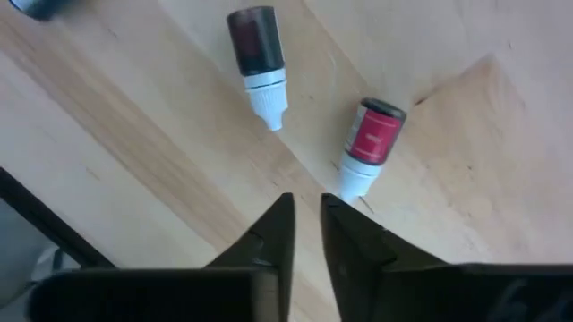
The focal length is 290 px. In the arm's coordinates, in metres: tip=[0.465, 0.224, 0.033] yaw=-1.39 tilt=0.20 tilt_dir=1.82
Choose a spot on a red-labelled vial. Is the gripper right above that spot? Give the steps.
Red-labelled vial: pixel (369, 141)
Spot straight below the gripper: (321, 171)
Offset right in the picture ≈ 0.020 m
Offset up in the picture ≈ 0.021 m
Picture right, in the arm's axes = (cos(yaw), sin(yaw)) = (cos(-1.39), sin(-1.39)) = (0.180, -0.984)
Picture up, in the arm's axes = (-sin(yaw), cos(yaw)) = (0.984, 0.180)
Move = offset right · picture right + offset up · picture up = 0.020 · (0.180, -0.984) + 0.021 · (0.984, 0.180) = (0.024, -0.016) m
Goal = tip + move = (0.465, 0.224) + (0.024, -0.016) = (0.489, 0.208) m
Distance to move = √(0.024² + (-0.016)²) = 0.029 m
Lined up (within 0.02 m)? 0.029 ≥ 0.02, so no
